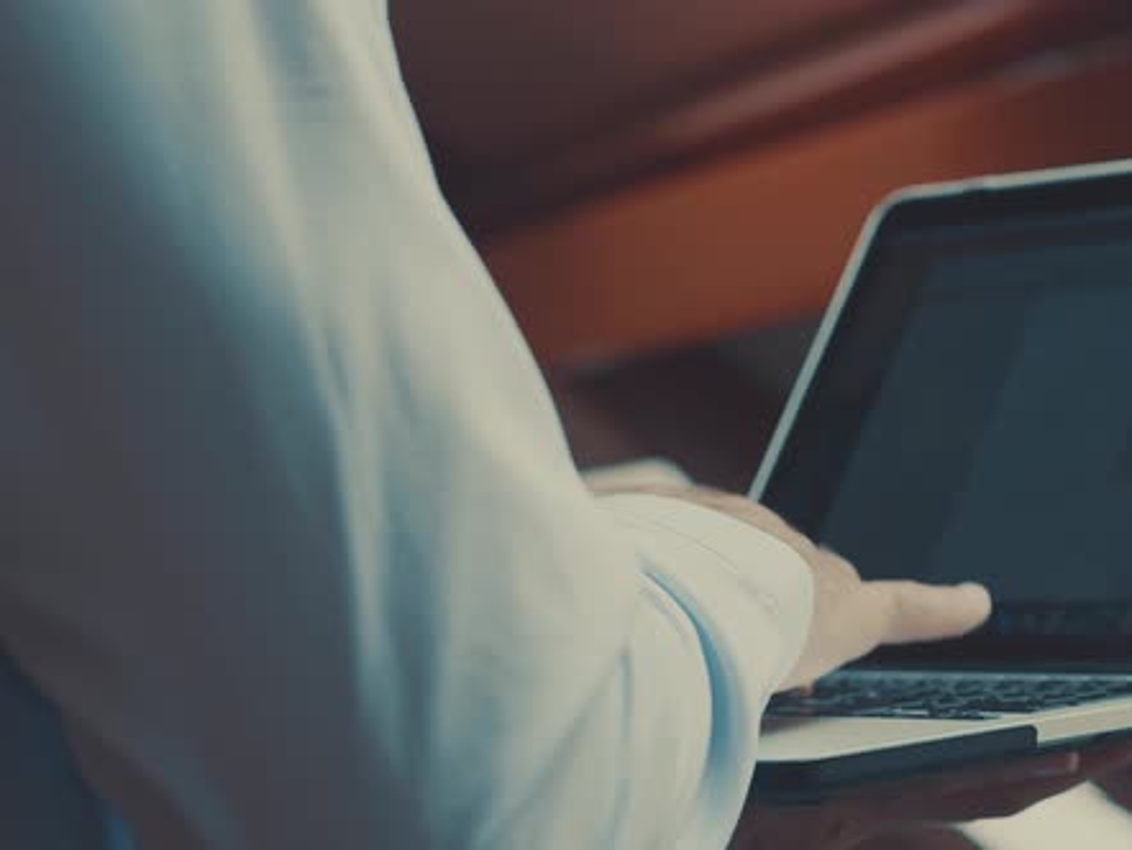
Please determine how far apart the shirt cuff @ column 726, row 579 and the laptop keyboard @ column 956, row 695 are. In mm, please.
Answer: ~260 mm
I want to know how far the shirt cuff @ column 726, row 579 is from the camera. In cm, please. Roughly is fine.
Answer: ~112 cm
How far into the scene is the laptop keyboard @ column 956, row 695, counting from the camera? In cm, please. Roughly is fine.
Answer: ~135 cm
